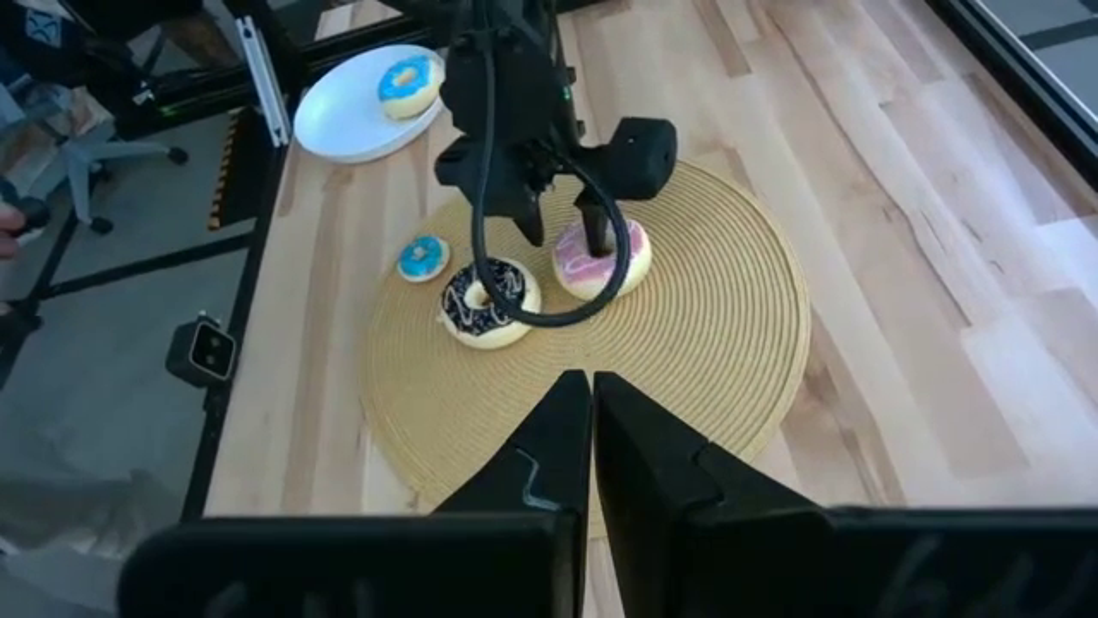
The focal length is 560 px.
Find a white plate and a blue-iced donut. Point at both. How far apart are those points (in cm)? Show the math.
White plate: pixel (345, 129), depth ≈ 65.8 cm
Blue-iced donut: pixel (409, 84), depth ≈ 63.2 cm
Difference across the image ≈ 9.2 cm
Depth difference = 65.8 − 63.2 = 2.6 cm
Total distance = √(difference across the image² + depth difference²) = √(9.2² + 2.6²) = 9.6 cm
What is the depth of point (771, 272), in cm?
43.6
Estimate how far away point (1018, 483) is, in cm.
32.7
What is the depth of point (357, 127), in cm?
65.4
